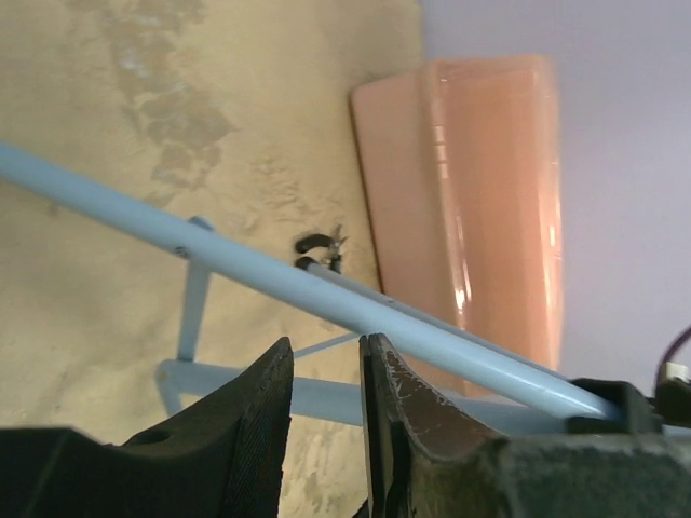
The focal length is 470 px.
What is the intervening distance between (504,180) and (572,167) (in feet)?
0.947

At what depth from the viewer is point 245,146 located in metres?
0.388

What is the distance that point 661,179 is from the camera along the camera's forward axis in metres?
0.651

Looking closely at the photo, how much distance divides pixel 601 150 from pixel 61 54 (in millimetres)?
693

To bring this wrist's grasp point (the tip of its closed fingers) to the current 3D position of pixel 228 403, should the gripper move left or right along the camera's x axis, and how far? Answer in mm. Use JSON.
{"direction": "left", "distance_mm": 19}

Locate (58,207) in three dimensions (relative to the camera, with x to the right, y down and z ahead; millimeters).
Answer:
(-156, -28, 255)

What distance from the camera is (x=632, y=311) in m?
0.688

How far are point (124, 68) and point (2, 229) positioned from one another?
124 mm

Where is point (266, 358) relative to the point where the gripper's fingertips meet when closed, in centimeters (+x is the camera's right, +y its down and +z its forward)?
(-1.7, -0.1, -2.8)

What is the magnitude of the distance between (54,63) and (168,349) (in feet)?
0.603

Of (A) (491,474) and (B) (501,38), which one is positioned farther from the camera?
(B) (501,38)

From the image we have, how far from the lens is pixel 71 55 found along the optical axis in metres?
0.263

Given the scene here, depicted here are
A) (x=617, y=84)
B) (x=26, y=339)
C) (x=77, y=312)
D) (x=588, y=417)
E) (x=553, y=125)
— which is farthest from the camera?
(x=617, y=84)

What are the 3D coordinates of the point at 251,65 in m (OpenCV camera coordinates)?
(-0.080, -0.164, 0.395)

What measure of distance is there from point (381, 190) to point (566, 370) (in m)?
0.455

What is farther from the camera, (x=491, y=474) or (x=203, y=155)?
(x=203, y=155)

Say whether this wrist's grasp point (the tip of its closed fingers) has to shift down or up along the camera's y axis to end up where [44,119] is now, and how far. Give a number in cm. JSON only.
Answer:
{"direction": "up", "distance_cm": 10.1}

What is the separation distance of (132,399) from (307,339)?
0.199 metres

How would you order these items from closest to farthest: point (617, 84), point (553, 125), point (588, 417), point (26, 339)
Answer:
point (588, 417)
point (26, 339)
point (553, 125)
point (617, 84)

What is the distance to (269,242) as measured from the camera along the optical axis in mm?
416

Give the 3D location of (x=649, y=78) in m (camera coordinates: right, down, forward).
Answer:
(0.433, -0.258, 0.645)

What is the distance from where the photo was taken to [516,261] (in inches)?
20.33

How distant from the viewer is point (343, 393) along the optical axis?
8.79 inches

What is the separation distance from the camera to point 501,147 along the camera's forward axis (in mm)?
479

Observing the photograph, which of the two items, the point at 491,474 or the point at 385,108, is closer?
the point at 491,474

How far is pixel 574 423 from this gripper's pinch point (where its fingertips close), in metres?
0.086

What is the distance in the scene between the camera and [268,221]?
41.5cm
